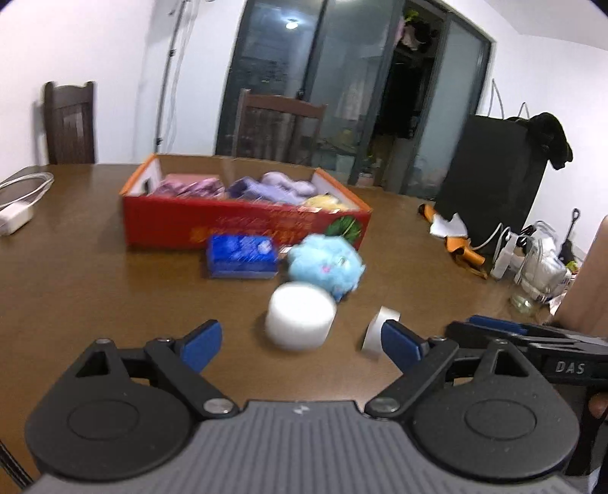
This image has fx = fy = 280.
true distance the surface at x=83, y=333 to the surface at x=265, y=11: 2.170m
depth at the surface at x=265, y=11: 1.438m
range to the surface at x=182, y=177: 0.453m
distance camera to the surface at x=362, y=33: 1.669m
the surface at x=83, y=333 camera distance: 0.183m
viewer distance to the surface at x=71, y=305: 0.202m
